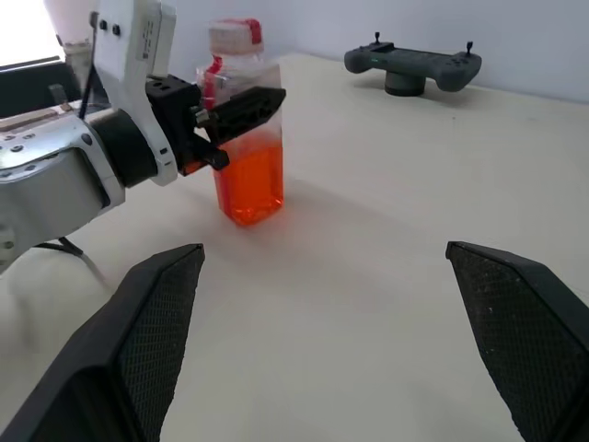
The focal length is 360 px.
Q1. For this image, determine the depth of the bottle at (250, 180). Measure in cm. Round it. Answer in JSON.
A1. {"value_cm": 32}

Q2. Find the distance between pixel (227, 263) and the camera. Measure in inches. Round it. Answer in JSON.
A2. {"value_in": 12}

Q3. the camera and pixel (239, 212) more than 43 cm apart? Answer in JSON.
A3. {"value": false}

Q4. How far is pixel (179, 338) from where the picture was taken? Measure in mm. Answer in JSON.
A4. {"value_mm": 81}

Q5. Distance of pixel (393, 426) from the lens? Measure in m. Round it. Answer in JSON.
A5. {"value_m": 0.18}

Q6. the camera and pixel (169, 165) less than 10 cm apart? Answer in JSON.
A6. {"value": false}

